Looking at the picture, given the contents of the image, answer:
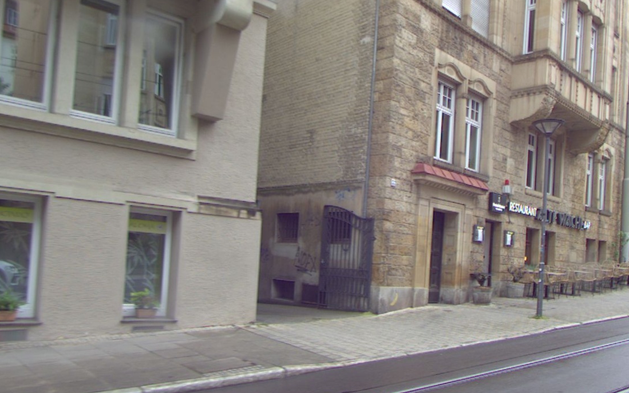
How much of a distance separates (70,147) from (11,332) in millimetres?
2632

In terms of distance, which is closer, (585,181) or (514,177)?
(514,177)

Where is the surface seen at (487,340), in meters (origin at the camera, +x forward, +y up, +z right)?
(9.10, -2.27, 2.85)

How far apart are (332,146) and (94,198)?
6551 mm

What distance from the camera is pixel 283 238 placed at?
14.6m

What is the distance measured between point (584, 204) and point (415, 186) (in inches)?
432

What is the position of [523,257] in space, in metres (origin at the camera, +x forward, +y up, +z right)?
(17.88, -1.88, 6.70)

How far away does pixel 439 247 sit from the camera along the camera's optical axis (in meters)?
14.6

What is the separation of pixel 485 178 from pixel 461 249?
230 cm

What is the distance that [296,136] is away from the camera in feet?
48.7

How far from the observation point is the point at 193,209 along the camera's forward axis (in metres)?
9.28

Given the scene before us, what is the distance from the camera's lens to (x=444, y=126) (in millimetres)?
14870

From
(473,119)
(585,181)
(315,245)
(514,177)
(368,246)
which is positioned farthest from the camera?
(585,181)

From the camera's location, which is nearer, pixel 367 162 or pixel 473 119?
pixel 367 162

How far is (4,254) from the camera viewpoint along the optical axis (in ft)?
26.8

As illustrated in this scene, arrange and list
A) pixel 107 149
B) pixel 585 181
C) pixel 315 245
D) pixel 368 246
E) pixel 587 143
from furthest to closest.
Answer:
pixel 585 181 > pixel 587 143 > pixel 315 245 > pixel 368 246 > pixel 107 149

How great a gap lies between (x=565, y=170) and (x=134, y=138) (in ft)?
52.2

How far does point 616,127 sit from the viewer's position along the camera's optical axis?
23691 mm

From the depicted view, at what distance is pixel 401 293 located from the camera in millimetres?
12716

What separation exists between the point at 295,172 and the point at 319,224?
1750mm

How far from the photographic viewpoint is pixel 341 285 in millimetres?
12812

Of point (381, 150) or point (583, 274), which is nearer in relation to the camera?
point (381, 150)

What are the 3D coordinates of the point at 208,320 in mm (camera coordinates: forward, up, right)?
(9381, -2001, -1793)
